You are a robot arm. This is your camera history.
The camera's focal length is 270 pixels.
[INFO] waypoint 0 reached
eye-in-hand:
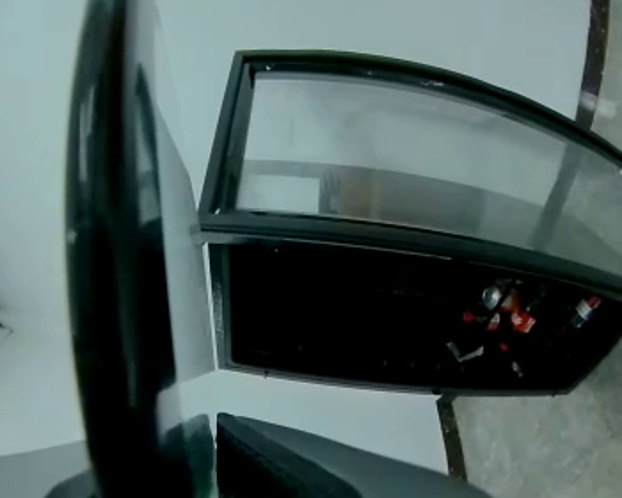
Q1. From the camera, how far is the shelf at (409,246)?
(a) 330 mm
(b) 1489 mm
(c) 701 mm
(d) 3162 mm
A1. a

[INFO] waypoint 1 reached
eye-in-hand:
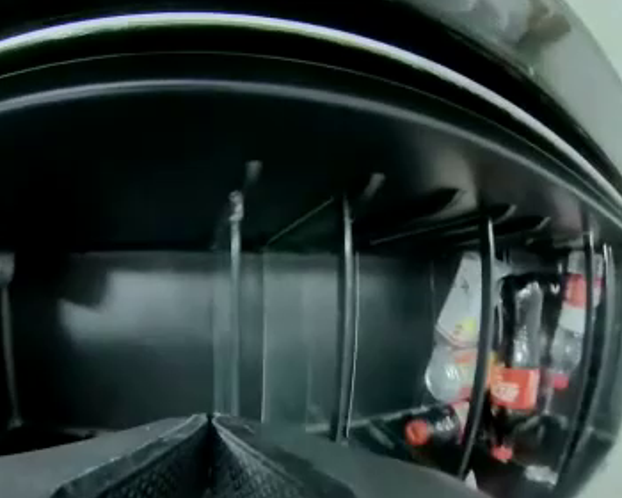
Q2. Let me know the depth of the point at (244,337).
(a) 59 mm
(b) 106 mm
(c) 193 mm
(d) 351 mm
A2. d

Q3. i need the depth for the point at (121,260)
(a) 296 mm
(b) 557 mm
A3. a

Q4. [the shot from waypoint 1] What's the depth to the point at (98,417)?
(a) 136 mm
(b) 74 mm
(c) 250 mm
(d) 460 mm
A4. c

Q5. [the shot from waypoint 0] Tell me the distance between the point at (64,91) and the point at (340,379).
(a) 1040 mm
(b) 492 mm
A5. a

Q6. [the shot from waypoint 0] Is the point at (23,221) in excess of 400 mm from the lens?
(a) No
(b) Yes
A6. b

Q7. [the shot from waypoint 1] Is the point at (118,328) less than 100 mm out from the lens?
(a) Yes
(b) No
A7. b

